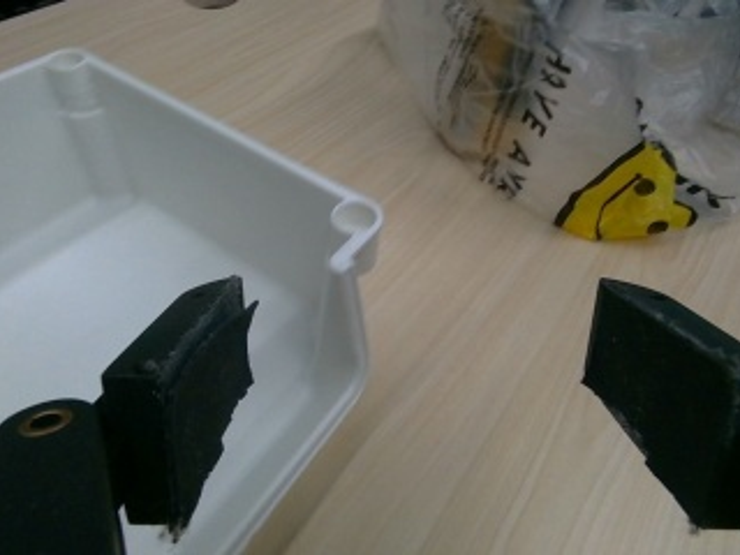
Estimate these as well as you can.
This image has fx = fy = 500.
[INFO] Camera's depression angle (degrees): 50°
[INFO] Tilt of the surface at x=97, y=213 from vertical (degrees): 78°
